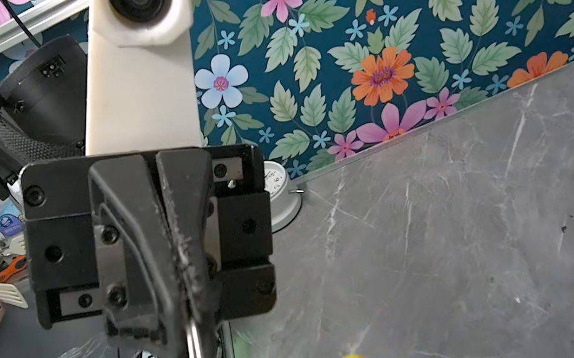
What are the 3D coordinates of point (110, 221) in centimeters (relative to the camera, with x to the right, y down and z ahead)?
(-6.1, 1.4, 13.6)

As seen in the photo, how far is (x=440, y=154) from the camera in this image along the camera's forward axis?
0.67 m

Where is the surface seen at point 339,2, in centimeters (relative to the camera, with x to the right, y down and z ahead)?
(7.5, -25.4, 66.4)

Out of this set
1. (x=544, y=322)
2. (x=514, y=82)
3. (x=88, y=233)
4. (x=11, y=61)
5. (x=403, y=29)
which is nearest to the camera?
(x=88, y=233)

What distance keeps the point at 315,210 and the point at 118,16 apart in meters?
0.54

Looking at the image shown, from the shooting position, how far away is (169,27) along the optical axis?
0.463 feet

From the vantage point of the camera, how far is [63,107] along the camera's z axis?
0.21 metres

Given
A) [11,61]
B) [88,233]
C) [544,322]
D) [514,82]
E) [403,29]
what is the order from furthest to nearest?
[514,82] → [403,29] → [11,61] → [544,322] → [88,233]

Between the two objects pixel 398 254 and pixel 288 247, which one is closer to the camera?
pixel 398 254

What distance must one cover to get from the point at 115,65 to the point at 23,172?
5.1cm

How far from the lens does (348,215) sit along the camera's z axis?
63.3cm

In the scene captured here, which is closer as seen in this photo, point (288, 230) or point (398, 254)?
point (398, 254)

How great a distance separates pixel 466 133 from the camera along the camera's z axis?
69.1 centimetres

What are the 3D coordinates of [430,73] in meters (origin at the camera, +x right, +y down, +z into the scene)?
(0.232, -0.169, 0.768)

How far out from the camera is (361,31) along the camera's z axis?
0.70 meters

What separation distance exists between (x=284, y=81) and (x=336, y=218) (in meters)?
0.23

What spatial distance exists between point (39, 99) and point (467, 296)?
1.514 ft

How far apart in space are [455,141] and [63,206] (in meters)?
0.64

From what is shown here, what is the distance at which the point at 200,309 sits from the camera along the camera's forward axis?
91 mm

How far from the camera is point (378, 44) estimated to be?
2.347 feet

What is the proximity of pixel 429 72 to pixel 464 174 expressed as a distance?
212 mm

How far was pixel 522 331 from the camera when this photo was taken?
45.5 centimetres

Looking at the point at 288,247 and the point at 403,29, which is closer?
the point at 288,247
